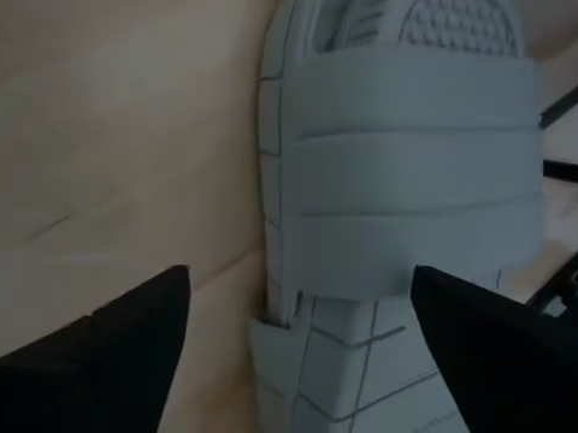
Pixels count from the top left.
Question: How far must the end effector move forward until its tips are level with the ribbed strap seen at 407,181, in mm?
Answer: 23 millimetres

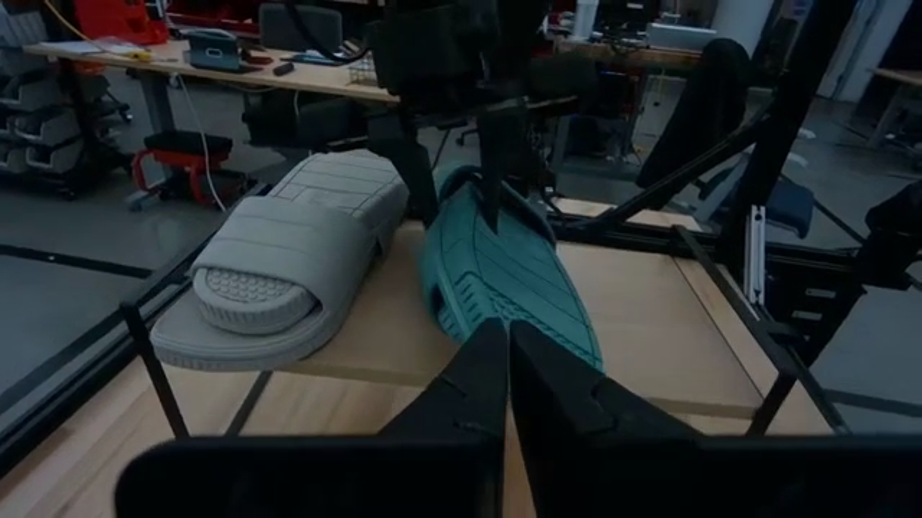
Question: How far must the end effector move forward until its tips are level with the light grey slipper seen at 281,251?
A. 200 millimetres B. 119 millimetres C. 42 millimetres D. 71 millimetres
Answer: A. 200 millimetres

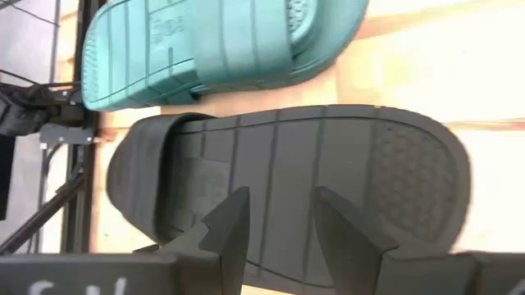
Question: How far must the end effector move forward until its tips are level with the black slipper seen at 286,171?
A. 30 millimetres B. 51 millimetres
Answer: B. 51 millimetres

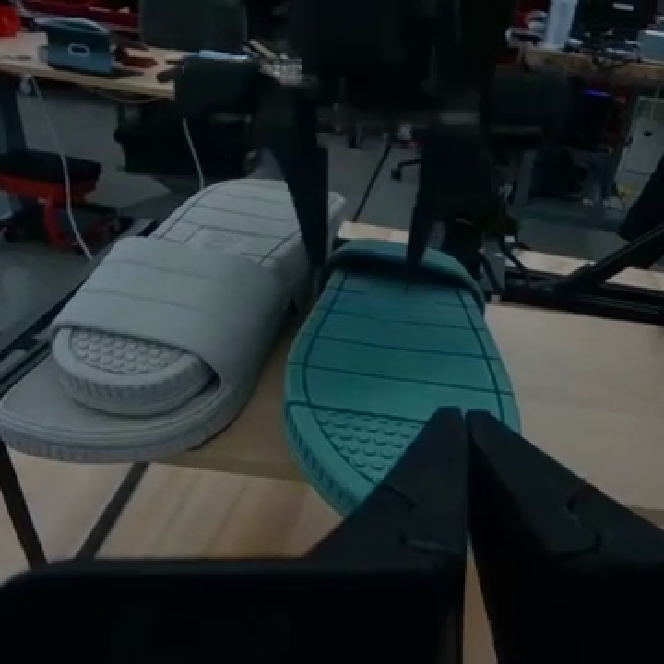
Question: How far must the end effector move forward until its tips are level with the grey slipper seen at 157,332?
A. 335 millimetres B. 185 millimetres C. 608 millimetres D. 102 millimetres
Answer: B. 185 millimetres

